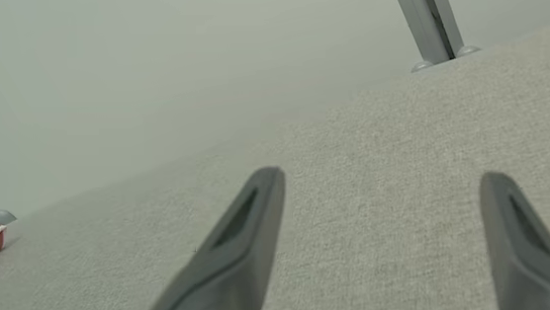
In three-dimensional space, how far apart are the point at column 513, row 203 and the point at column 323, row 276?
Approx. 18cm.
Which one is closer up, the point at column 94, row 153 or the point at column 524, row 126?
The point at column 524, row 126.
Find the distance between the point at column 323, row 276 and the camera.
Approx. 26cm.
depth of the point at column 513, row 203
Approx. 9cm.
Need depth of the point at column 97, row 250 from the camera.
Approx. 44cm.
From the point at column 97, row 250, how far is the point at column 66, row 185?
Approx. 71cm.
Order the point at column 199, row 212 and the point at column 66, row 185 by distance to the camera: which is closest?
The point at column 199, row 212.
